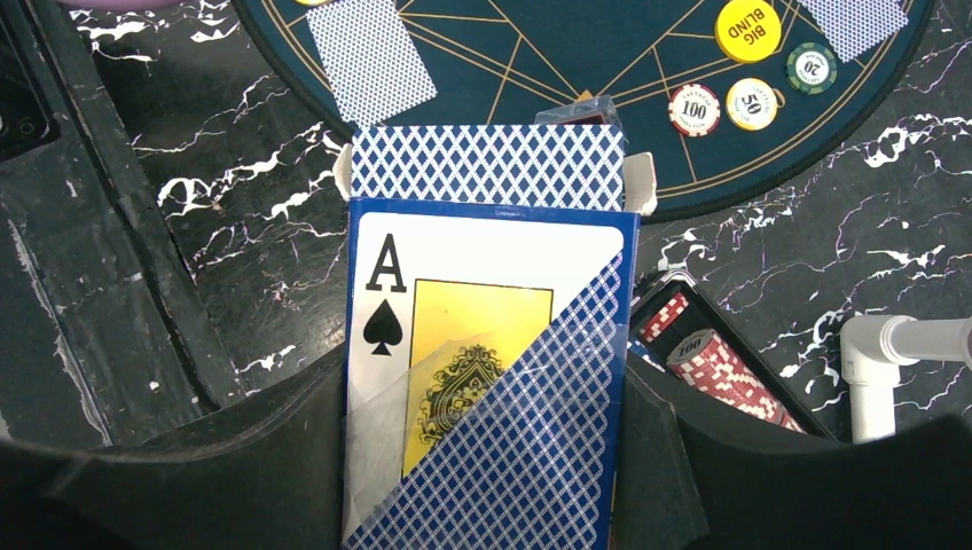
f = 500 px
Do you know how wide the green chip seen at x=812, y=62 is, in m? 0.039 m
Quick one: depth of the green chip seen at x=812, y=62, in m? 0.379 m
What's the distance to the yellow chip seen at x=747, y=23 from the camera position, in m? 0.378 m
